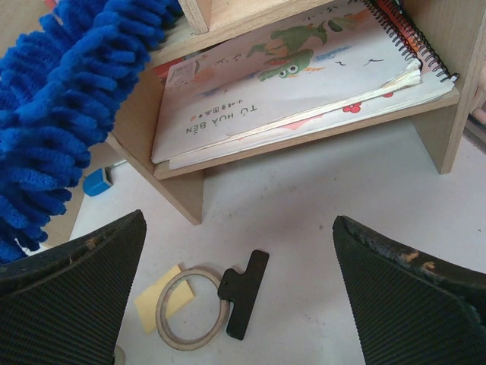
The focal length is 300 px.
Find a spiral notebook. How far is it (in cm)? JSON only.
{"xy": [326, 58], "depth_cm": 31.8}
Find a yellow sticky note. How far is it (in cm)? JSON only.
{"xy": [146, 303], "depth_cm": 39.2}
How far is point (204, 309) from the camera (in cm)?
36.3
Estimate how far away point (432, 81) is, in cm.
26.3
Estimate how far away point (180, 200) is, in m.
0.391
